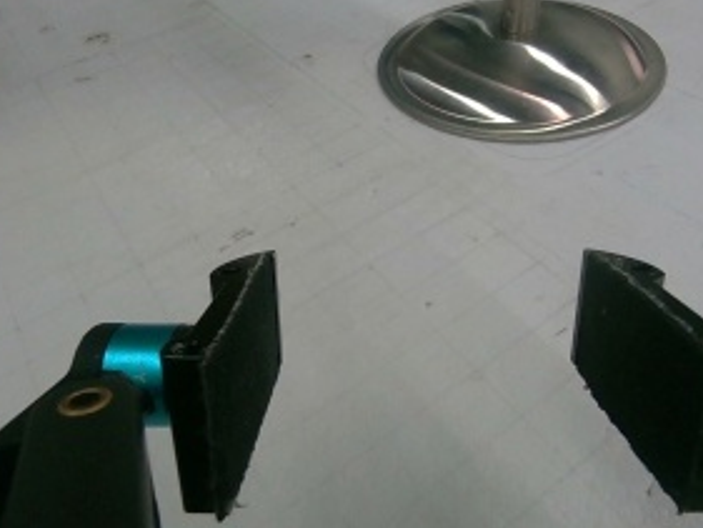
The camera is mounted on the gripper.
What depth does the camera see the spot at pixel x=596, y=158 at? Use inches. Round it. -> About 9 in
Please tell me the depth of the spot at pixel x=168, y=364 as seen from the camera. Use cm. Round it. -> About 7 cm
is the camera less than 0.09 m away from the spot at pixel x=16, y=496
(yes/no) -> Yes
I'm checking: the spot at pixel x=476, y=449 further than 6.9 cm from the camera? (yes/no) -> Yes
